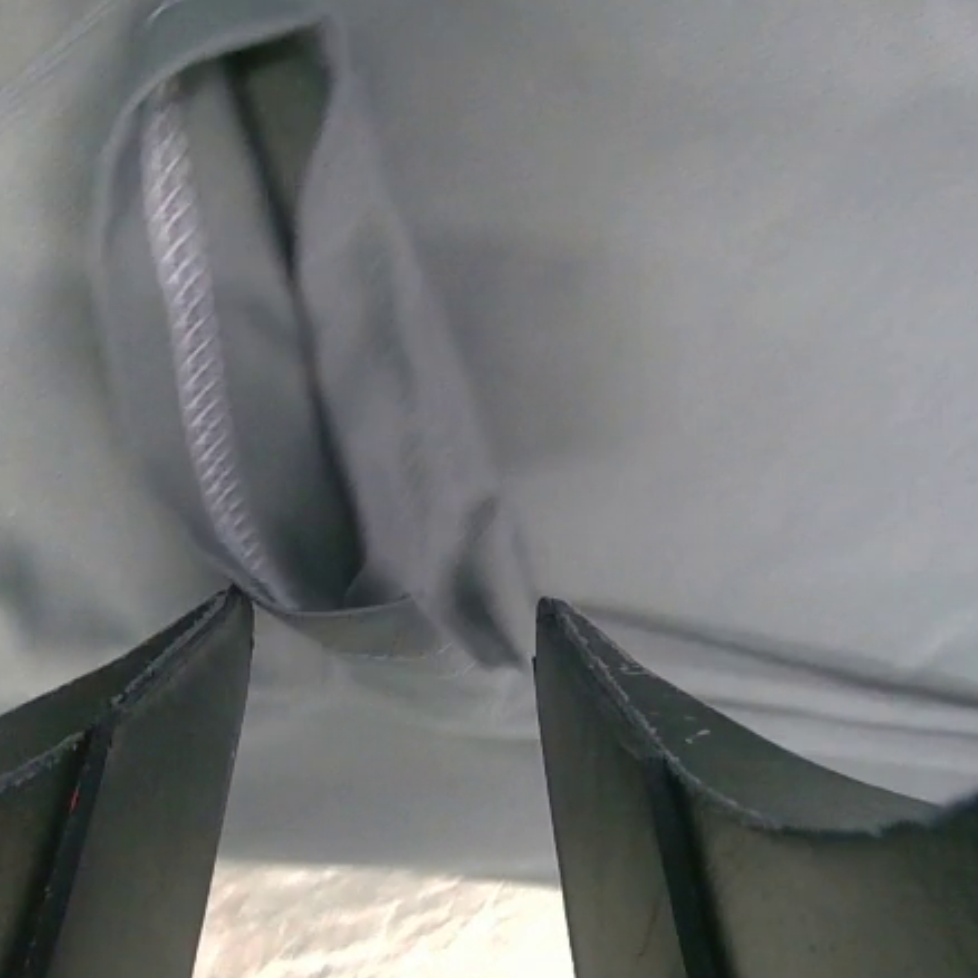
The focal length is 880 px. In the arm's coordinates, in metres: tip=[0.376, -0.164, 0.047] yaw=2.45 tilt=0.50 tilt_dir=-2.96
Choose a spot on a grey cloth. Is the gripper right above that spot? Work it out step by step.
Grey cloth: pixel (778, 248)
Where the gripper would land: (346, 530)
Offset right in the picture ≈ 0.092 m
Offset up in the picture ≈ 0.049 m
Picture right, in the arm's axes = (cos(yaw), sin(yaw)) = (cos(2.45), sin(2.45)) = (-0.770, 0.638)
Picture up, in the arm's axes = (-sin(yaw), cos(yaw)) = (-0.638, -0.770)
Move = offset right × picture right + offset up × picture up = 0.092 × (-0.770, 0.638) + 0.049 × (-0.638, -0.770) = (-0.102, 0.021) m
Target = tip + move = (0.376, -0.164) + (-0.102, 0.021) = (0.274, -0.143) m
Distance to move = √((-0.102)² + 0.021²) = 0.104 m
Lined up (within 0.02 m)? 0.104 ≥ 0.02, so no
